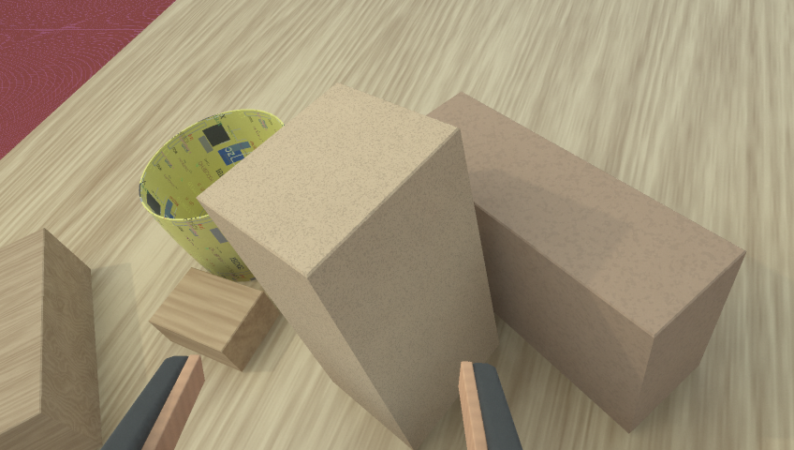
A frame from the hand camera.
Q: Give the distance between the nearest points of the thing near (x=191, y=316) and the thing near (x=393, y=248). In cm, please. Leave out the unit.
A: 7.4
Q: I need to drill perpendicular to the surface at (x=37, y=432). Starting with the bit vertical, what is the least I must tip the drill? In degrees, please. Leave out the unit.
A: 90
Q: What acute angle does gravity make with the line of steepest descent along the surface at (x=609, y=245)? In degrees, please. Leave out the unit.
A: 90
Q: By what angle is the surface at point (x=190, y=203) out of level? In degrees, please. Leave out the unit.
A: 85
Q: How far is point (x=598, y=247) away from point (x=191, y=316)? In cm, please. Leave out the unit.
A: 30.5
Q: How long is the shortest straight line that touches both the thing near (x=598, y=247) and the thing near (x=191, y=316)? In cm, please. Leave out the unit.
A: 12.9
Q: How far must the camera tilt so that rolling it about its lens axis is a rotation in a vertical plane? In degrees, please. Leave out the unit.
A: 48
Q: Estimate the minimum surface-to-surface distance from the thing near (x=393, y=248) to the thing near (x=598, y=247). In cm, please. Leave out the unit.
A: 1.5
